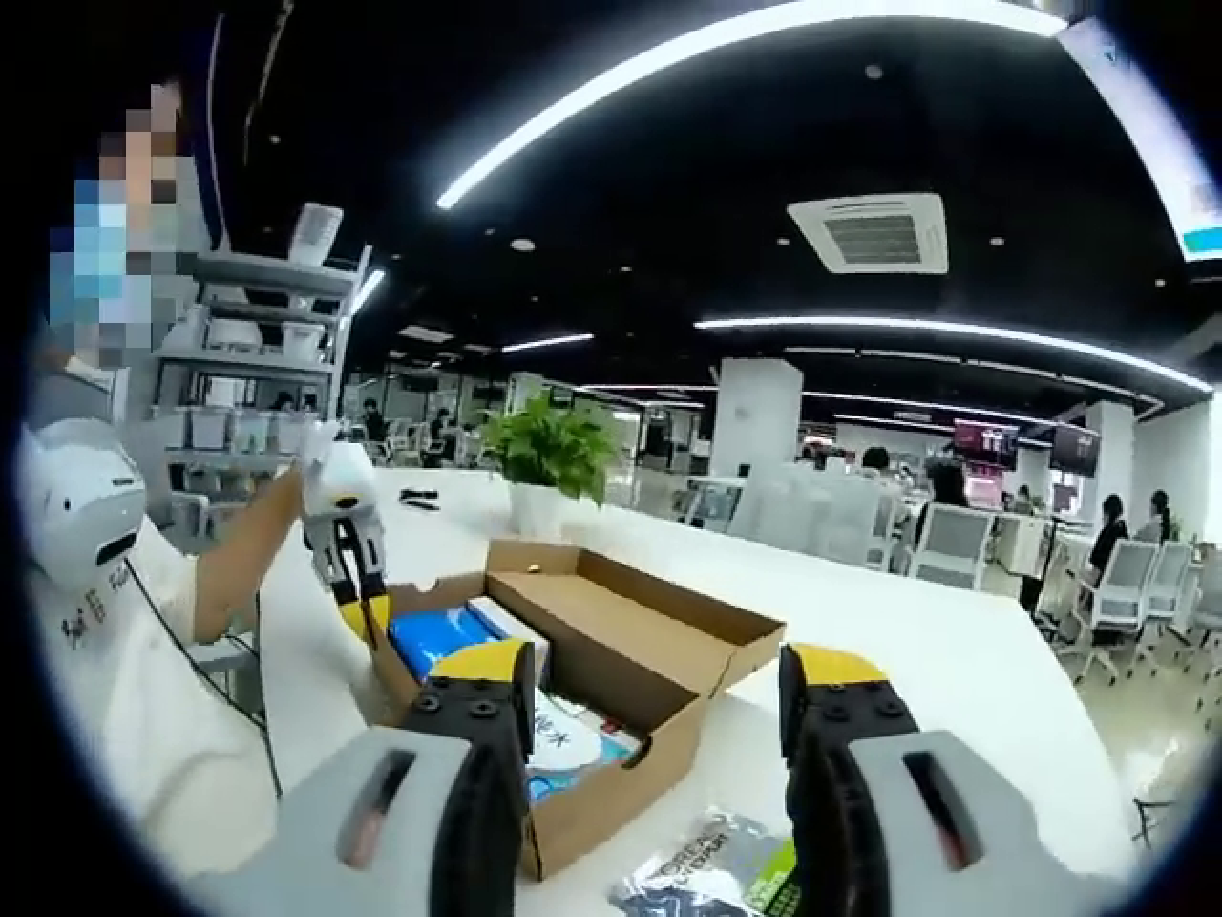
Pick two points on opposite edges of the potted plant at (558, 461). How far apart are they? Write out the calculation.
Real span ≈ 26.6 cm
Opposite edges: (511, 485), (610, 437)
Span in pixels = √((610 − 511)² + (485 − 437)²) = 110 px
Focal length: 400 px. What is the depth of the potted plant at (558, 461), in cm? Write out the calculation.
Distance from the camera = focal length × real span ÷ span in pixels = 400 × 26.6 ÷ 110 = 96.7 cm
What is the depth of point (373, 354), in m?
4.52
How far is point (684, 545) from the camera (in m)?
1.08
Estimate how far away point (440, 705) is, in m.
0.06
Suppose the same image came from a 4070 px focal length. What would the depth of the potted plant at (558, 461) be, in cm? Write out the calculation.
Distance from the camera = focal length × real span ÷ span in pixels = 4070 × 26.6 ÷ 110 = 984.2 cm
